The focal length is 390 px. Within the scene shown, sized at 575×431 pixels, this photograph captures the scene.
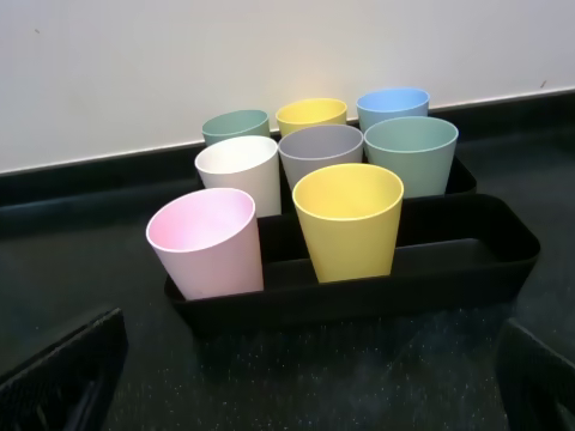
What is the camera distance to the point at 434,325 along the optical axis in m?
0.287

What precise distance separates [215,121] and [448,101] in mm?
321

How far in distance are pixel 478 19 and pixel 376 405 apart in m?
0.473

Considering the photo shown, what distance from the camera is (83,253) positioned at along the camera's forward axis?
0.445 meters

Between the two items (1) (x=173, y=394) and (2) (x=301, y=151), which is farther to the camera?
(2) (x=301, y=151)

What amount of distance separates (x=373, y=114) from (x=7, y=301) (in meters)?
0.423

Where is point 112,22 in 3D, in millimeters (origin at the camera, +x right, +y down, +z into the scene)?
(-215, -237, 475)

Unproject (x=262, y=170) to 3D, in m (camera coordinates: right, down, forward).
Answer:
(-0.022, -0.041, 0.356)

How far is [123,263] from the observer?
416 millimetres

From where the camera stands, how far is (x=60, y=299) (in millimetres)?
383

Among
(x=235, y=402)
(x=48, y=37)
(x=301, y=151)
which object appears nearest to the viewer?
(x=235, y=402)

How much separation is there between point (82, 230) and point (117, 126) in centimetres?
15.6

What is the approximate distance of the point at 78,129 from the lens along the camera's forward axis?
21.53 inches

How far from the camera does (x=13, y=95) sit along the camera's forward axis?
0.520 meters

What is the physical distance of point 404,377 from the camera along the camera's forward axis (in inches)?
10.05

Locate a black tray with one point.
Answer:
[478, 259]

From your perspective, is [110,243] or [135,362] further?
[110,243]

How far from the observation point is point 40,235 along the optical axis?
1.627 ft
